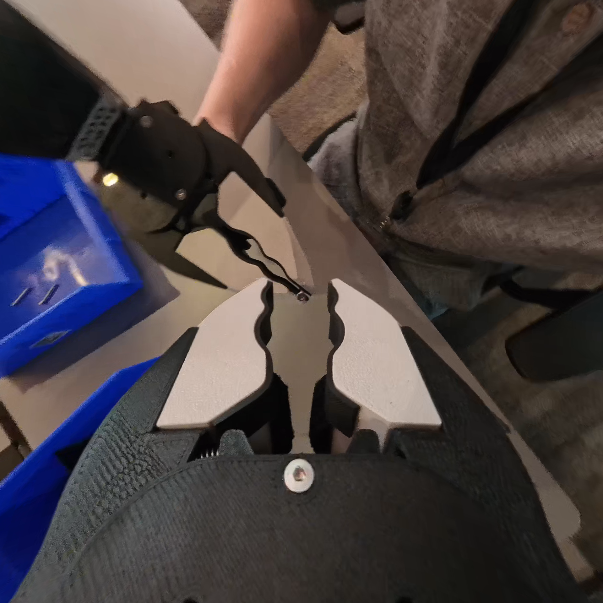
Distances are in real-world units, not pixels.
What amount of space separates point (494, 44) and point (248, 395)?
252 mm

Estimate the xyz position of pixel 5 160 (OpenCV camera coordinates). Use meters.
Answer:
(-0.355, -0.168, 0.303)

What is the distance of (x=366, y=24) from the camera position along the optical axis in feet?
0.786

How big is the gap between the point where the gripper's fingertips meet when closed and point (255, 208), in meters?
0.058

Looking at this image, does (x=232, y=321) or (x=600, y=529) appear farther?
(x=600, y=529)

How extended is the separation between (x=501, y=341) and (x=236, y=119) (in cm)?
118.0

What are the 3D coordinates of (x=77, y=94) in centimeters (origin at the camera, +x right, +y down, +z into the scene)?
(-8.6, -8.0, 9.8)

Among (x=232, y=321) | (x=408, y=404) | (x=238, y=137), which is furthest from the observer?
(x=238, y=137)

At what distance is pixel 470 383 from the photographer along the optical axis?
325 millimetres

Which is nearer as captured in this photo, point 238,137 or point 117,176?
point 117,176

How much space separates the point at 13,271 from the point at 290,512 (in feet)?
1.814

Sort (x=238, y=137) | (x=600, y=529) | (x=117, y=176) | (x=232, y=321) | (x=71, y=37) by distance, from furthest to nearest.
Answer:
(x=600, y=529)
(x=71, y=37)
(x=238, y=137)
(x=117, y=176)
(x=232, y=321)

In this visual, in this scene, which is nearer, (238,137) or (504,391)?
(238,137)

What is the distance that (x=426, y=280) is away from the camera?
43.5 cm

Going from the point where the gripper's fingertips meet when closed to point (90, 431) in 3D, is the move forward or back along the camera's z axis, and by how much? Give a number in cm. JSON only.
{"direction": "forward", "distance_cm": 17.2}

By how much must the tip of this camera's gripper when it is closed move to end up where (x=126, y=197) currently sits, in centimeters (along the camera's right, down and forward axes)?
(-10.6, -5.4, 1.1)

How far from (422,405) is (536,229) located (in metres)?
0.230

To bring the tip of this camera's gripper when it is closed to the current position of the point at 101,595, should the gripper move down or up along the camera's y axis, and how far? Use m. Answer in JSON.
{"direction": "down", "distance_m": 0.052}

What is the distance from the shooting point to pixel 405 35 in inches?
8.23

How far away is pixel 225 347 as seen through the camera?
0.279 ft

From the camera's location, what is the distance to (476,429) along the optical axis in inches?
2.40

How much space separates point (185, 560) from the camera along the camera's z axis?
0.040m

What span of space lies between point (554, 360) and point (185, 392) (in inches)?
17.39

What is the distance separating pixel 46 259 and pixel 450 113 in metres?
0.538

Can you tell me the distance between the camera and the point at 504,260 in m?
0.260

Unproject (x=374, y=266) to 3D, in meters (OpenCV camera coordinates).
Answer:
(0.098, -0.046, 0.338)

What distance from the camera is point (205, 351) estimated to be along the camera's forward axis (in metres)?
0.083
